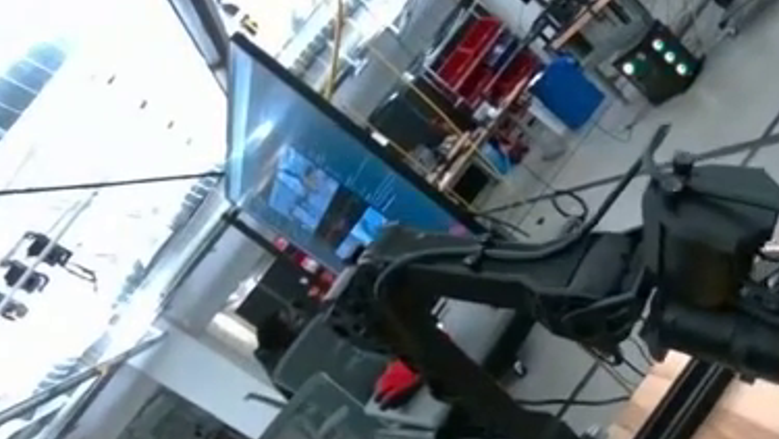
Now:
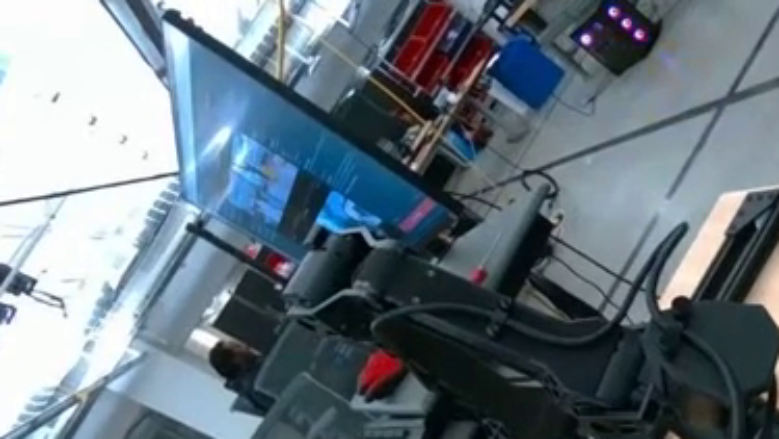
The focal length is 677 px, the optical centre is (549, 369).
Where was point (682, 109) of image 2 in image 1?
[716, 146]
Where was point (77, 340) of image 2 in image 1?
[104, 313]
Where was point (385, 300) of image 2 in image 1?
moved
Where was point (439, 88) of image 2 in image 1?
[480, 101]
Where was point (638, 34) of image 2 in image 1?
[680, 68]
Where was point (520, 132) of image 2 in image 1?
[555, 151]
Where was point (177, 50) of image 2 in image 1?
[240, 66]
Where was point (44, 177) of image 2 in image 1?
[91, 155]
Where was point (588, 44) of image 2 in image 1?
[630, 73]
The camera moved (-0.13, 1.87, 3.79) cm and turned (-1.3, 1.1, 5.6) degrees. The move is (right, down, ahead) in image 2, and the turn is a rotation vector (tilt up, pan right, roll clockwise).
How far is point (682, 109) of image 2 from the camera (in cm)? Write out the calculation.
Match in image 1: (716, 146)
Lens distortion: small
Without the rotation = (716, 146) rotated by (1.3, -1.1, -5.6) degrees = (680, 115)
Disparity in y = 115 − 109 = 6 px, too small to triangulate
Depth ≈ 365.9 cm
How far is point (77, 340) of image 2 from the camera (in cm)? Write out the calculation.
Match in image 1: (104, 313)
Lens distortion: small
Without the rotation = (104, 313) rotated by (1.3, -1.1, -5.6) degrees = (80, 342)
Disparity in x = 80 − 77 = 3 px, too small to triangulate
Depth ≈ 386.2 cm
